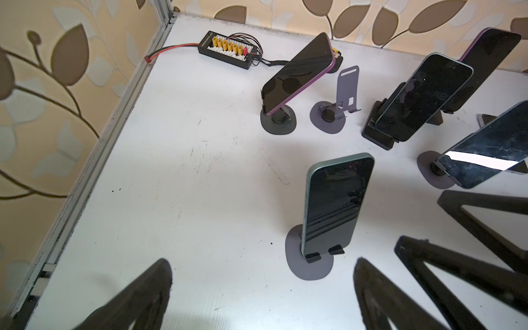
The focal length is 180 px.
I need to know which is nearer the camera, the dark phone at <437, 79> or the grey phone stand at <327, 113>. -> The dark phone.
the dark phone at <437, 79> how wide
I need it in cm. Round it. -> 7 centimeters.
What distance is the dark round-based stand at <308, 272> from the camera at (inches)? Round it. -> 12 inches.
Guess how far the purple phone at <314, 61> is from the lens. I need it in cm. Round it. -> 29 centimeters.
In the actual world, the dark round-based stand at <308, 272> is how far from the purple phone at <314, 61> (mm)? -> 319 millimeters.
